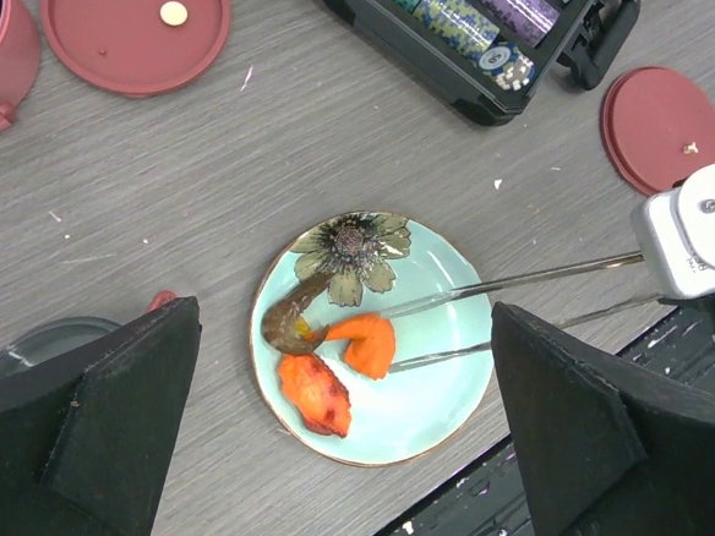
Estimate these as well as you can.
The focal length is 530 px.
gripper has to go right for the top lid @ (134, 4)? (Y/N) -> N
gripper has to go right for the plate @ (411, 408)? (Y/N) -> Y
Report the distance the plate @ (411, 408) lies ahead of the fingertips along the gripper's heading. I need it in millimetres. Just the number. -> 90
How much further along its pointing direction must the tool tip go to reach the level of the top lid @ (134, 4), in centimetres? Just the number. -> 34.4
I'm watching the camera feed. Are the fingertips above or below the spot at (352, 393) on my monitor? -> above
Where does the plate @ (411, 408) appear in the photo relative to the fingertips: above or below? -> below
